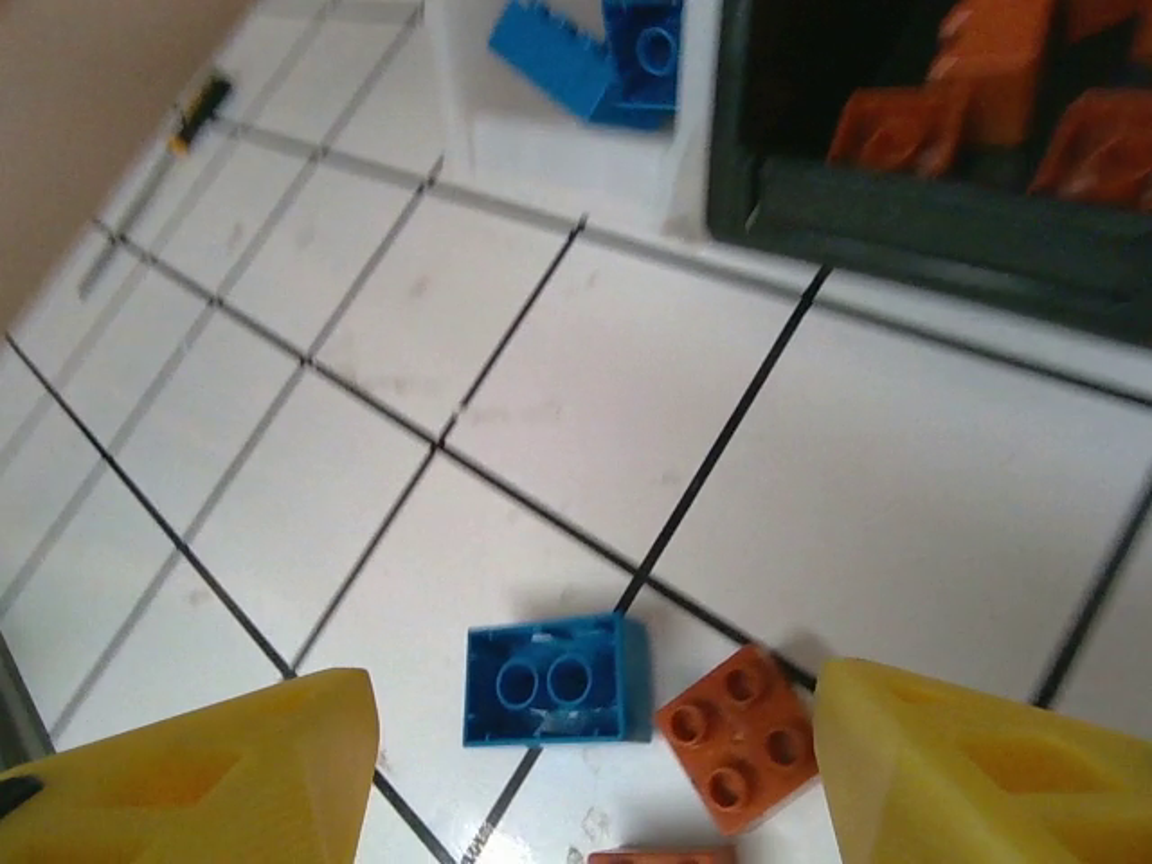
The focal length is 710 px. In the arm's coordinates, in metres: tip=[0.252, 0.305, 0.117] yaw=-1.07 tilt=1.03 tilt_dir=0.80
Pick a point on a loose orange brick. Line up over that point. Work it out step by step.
Loose orange brick: pixel (738, 726)
Spot straight below the gripper: (757, 749)
Error right in the picture ~ -0.004 m
Error up in the picture ~ 0.006 m
Picture right, in the arm's axes = (cos(yaw), sin(yaw)) = (cos(-1.07), sin(-1.07)) = (0.480, -0.877)
Picture up, in the arm's axes = (-sin(yaw), cos(yaw)) = (0.877, 0.480)
Move = error right * picture right + error up * picture up = -0.004 * (0.480, -0.877) + 0.006 * (0.877, 0.480) = (0.003, 0.006) m
New position = tip + move = (0.252, 0.305) + (0.003, 0.006) = (0.255, 0.311) m
Distance to move = sqrt(0.003**2 + 0.006**2) = 0.007 m
Lined up before moving (within 0.02 m)? 0.007 < 0.02, so yes
